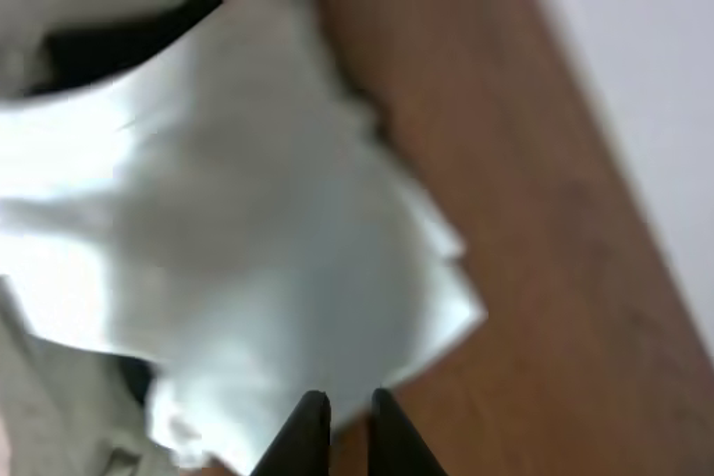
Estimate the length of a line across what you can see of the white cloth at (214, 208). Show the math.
Real size ≈ 27.6 cm
Opposite edges: (30, 326), (365, 112)
Size in the image = √((365 − 30)² + (326 − 112)²) = 398 px
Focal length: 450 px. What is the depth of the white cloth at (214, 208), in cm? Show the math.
Distance from the camera = focal length × real size ÷ size in the image = 450 × 27.6 ÷ 398 = 31.2 cm
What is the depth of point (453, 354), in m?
0.437
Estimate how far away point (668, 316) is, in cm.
60.8
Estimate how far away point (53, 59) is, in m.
0.263
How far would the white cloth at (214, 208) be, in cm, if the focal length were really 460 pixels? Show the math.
Distance from the camera = focal length × real size ÷ size in the image = 460 × 27.6 ÷ 398 = 31.9 cm
